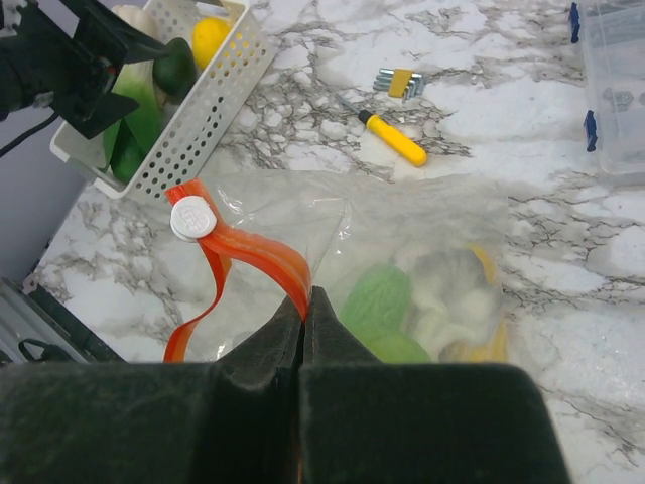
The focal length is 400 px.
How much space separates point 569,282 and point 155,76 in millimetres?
570

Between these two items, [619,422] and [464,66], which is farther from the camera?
[464,66]

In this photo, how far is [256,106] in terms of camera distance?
53.9 centimetres

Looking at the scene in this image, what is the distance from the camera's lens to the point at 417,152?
40.5 cm

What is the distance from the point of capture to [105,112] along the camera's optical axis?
0.441 m

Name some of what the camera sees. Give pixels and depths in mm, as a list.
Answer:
- zipper [242, 252]: 127 mm

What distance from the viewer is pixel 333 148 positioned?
1.530ft

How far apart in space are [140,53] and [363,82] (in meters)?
0.248

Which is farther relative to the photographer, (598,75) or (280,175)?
(280,175)

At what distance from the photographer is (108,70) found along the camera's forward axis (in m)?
0.375

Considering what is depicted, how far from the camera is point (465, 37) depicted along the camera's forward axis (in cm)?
44.4

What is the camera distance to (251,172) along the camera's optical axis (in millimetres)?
503

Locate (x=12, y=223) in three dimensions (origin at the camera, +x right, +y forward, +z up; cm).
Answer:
(-49.6, 62.0, 3.3)

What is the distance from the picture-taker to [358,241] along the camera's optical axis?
412mm

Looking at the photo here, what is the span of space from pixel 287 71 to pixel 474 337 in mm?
421

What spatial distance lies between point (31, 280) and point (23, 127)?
0.238 meters

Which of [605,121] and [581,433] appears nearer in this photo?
[581,433]

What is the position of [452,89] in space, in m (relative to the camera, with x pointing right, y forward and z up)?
(0.139, 0.430, 0.169)
